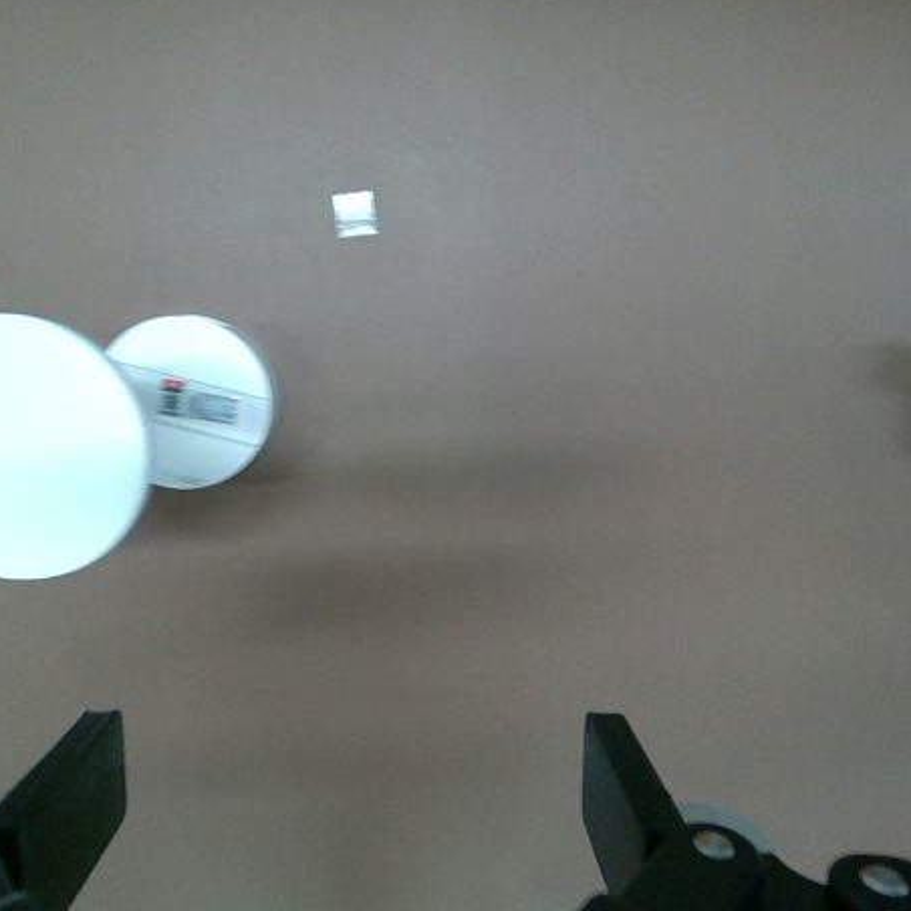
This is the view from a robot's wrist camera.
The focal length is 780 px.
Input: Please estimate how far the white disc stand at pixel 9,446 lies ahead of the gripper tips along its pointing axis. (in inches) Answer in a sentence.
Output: The remaining forward travel before the fingers are even with the white disc stand at pixel 9,446 is 6.8 inches.
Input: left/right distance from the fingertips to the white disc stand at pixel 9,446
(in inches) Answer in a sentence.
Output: The left/right gap between the gripper fingers and the white disc stand at pixel 9,446 measures 6.3 inches to the left.
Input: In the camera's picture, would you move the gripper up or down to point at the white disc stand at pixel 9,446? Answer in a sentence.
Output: As shown by the wrist cam, the gripper reaches the white disc stand at pixel 9,446 in aim by moving up.
